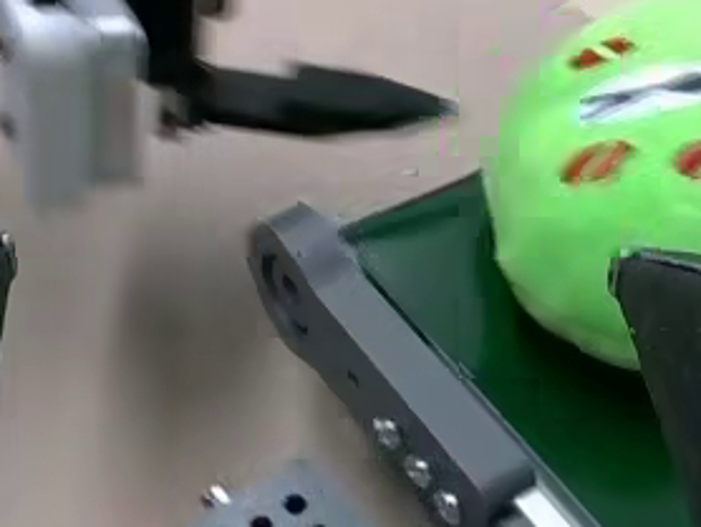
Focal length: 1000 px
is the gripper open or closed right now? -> it looks open, with its black fingers spread apart.
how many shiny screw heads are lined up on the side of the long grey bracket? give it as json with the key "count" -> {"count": 3}
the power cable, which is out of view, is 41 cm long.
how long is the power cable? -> the power cable is 41 cm long.
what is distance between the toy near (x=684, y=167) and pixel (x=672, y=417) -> About 13.9cm
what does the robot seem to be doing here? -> it seems to be picking up or putting down a round green plush on a dark green belt.
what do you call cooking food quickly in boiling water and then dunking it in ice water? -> blanching
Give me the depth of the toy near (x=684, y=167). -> About 22.5cm
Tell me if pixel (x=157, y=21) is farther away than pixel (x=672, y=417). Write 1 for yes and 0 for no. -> 1
